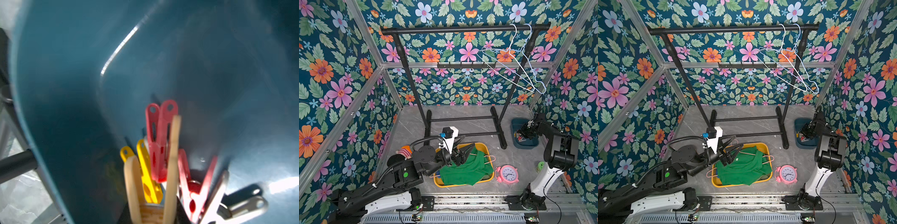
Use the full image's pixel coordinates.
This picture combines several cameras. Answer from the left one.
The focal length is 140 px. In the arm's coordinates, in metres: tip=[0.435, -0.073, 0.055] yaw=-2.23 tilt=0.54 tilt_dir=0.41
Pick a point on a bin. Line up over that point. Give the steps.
Bin: pixel (72, 87)
Where the gripper would land: (161, 188)
Gap right in the picture ~ -0.082 m
Gap up in the picture ~ 0.072 m
Picture right, in the arm's axes = (cos(yaw), sin(yaw)) = (cos(-2.23), sin(-2.23)) = (-0.612, -0.790)
Picture up, in the arm's axes = (-sin(yaw), cos(yaw)) = (0.790, -0.612)
Move = gap right * picture right + gap up * picture up = -0.082 * (-0.612, -0.790) + 0.072 * (0.790, -0.612) = (0.107, 0.021) m
Target = tip + move = (0.435, -0.073) + (0.107, 0.021) = (0.542, -0.052) m
Distance to move = sqrt(0.107**2 + 0.021**2) = 0.109 m
Already lined up (within 0.02 m)? 0.109 >= 0.02, so no
